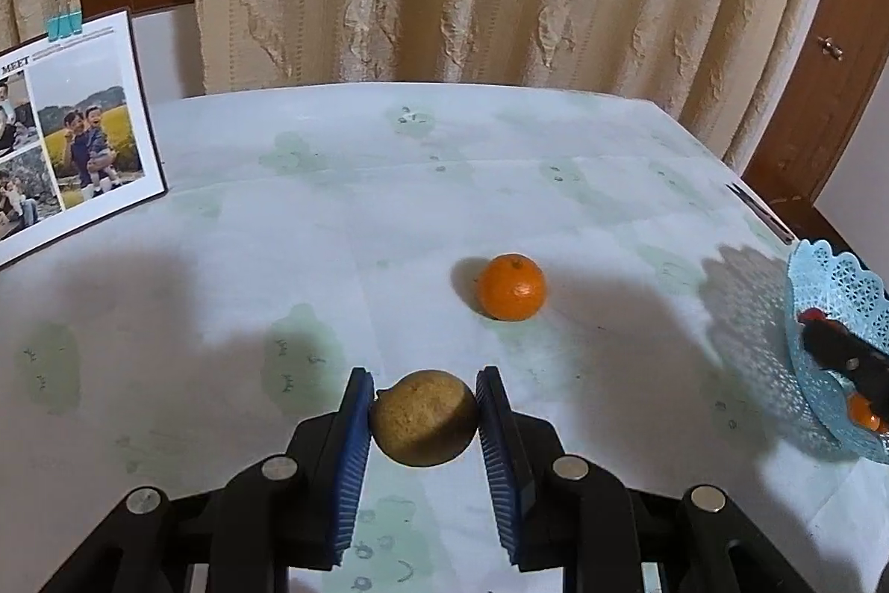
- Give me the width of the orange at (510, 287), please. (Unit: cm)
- 4.1 cm
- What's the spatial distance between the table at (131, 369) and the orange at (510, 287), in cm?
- 20.9 cm
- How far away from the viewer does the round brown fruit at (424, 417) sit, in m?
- 0.101 m
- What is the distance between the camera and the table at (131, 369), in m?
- 0.201 m
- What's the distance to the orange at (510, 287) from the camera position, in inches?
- 9.6 in
